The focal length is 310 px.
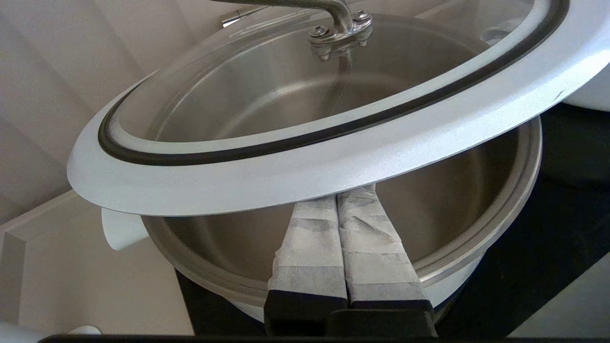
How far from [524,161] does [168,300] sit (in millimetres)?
316

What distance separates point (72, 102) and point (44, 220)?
157 millimetres

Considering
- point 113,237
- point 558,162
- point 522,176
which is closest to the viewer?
point 522,176

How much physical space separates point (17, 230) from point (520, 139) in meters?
0.549

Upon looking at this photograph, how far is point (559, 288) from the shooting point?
25.3 centimetres

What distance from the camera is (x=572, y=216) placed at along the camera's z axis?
0.285 m

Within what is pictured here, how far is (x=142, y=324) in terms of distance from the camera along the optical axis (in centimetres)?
28.6

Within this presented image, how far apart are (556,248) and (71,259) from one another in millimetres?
499

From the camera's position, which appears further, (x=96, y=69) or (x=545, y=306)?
(x=96, y=69)

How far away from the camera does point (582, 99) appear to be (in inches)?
13.59

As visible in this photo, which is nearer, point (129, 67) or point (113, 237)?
point (113, 237)

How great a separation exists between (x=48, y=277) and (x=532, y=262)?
1.618 feet

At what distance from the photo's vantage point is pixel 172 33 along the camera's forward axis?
380mm

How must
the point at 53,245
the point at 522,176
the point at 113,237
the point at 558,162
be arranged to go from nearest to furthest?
the point at 522,176
the point at 113,237
the point at 558,162
the point at 53,245

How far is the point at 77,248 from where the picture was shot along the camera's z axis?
364 millimetres

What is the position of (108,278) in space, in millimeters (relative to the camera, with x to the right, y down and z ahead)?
(-208, 108, 326)

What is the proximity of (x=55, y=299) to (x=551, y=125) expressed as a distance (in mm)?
580

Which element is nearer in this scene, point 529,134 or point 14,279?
point 529,134

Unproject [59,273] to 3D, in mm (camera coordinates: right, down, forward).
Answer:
(-277, 110, 347)

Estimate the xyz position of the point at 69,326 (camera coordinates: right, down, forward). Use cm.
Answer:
(-22.9, 14.7, 30.1)

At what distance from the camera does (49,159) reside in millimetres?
396

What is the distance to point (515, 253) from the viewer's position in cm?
27.4

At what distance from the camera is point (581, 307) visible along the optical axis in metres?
0.244
